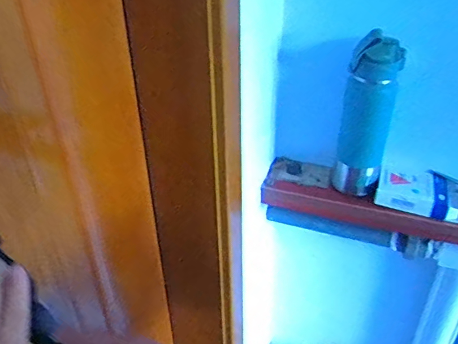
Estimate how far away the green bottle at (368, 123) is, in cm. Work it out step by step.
Opposite edges: (382, 31), (345, 194)
Actual size ≈ 28.1 cm
Size in the image = √((382 − 345)² + (194 − 31)²) = 167 px
Focal length ≈ 450 px
Distance from the camera = focal length × actual size / size in the image = 450 × 28.1 / 167 = 75.7 cm
